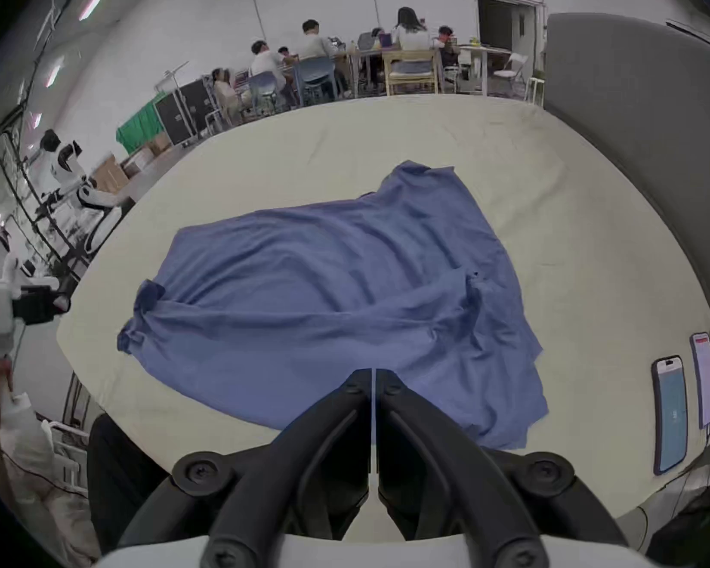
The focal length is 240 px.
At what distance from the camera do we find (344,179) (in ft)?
1.624

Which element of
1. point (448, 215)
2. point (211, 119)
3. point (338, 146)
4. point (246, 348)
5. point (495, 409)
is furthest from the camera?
point (211, 119)

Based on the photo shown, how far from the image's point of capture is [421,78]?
74.21 inches

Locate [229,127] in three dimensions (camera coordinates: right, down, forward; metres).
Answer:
(-2.500, -2.967, 3.709)

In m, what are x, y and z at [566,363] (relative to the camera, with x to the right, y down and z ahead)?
(0.233, 0.094, 0.196)

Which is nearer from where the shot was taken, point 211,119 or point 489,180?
point 489,180

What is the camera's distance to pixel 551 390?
7.36 inches

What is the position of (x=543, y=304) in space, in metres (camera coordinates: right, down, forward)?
(0.232, 0.029, 0.244)

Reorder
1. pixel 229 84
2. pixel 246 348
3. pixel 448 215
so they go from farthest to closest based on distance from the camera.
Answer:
pixel 229 84
pixel 448 215
pixel 246 348

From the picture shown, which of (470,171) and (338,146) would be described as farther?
(338,146)

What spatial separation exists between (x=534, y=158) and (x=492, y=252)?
39.3 centimetres

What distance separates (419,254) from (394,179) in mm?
178

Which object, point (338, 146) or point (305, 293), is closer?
point (305, 293)

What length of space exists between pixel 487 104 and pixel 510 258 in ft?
3.016

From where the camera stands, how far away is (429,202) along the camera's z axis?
0.372 m

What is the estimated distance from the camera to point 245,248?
412 mm

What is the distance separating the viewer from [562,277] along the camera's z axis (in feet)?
0.842

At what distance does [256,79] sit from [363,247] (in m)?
3.503

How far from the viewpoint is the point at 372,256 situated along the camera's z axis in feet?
1.111

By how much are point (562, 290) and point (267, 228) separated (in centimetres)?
49.2

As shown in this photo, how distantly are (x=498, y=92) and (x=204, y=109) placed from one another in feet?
19.066

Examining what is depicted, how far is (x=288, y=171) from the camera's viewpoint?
0.577 m

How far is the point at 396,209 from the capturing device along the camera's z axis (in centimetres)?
38.1
